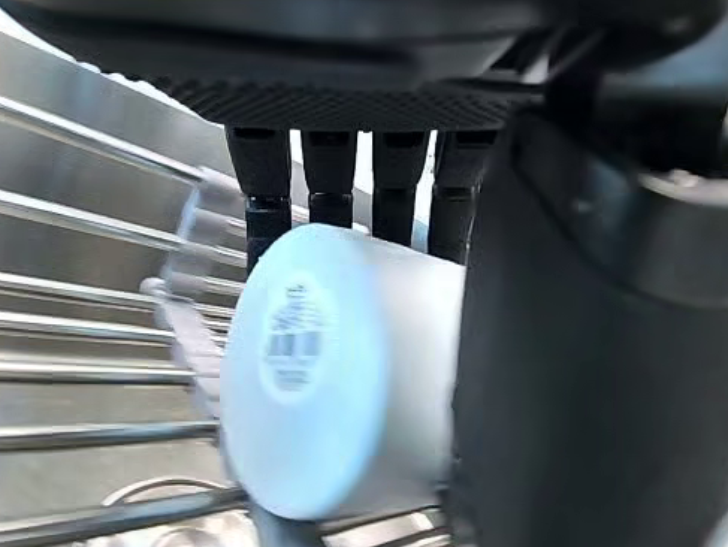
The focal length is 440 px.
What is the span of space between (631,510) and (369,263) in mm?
51

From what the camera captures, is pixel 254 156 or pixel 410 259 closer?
pixel 410 259

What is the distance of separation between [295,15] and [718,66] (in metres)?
0.043

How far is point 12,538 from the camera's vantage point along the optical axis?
0.120 m

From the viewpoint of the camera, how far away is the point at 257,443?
0.300 ft

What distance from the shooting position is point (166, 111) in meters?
0.267

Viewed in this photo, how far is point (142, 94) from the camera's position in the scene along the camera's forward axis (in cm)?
25.8

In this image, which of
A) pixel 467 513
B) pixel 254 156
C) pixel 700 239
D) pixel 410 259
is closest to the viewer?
pixel 700 239

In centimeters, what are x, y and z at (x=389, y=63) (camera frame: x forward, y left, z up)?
(5.0, -0.3, 2.4)

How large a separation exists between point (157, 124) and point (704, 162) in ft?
0.923

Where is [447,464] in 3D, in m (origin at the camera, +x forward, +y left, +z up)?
(0.077, -0.014, -0.032)

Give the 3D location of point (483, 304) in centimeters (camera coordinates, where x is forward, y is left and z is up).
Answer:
(6.0, -1.6, -0.4)

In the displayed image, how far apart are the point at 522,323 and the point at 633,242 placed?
1.6 centimetres

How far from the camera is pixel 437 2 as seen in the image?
0.042 m

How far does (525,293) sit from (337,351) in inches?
1.46

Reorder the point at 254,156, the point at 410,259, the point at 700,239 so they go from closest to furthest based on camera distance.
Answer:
the point at 700,239
the point at 410,259
the point at 254,156

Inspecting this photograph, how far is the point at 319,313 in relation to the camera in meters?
0.085

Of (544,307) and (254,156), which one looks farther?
(254,156)

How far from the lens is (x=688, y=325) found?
0.148ft

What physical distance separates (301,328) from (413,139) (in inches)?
2.16

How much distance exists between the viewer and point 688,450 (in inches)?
1.93

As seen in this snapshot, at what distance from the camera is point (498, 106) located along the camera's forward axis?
0.069m

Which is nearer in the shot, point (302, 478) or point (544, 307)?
point (544, 307)
